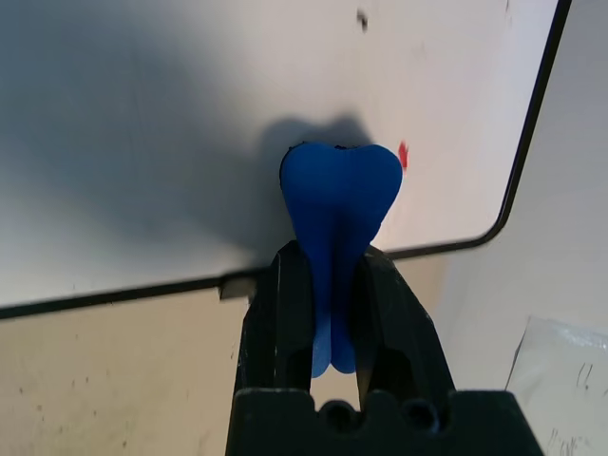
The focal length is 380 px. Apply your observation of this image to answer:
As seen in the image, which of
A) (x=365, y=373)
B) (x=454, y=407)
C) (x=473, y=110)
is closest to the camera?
(x=454, y=407)

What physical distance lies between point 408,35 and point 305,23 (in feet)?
0.113

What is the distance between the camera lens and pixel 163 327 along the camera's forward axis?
0.182 meters

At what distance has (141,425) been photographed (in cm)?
18.5

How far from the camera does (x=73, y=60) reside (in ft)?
0.312

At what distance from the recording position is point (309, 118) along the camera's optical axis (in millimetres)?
119

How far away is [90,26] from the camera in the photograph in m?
0.093

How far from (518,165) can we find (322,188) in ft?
0.326

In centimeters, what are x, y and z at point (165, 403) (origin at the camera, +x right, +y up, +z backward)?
(-7.0, -9.3, -19.5)

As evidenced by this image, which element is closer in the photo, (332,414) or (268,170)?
(332,414)

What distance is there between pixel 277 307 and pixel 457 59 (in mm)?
103

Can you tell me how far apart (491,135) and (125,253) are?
0.140 m

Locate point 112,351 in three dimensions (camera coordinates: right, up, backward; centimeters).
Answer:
(-8.1, -5.4, -16.2)

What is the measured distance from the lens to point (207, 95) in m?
0.108

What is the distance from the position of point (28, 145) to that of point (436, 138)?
0.130 metres

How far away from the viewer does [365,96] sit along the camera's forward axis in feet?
0.400

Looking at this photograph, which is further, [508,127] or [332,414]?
[508,127]

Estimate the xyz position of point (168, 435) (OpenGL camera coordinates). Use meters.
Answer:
(-0.071, -0.114, -0.203)

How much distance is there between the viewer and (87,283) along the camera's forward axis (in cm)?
12.1

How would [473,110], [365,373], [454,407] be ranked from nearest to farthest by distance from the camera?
1. [454,407]
2. [365,373]
3. [473,110]

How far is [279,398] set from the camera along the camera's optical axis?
6.3 cm

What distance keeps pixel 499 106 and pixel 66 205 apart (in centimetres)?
15.2
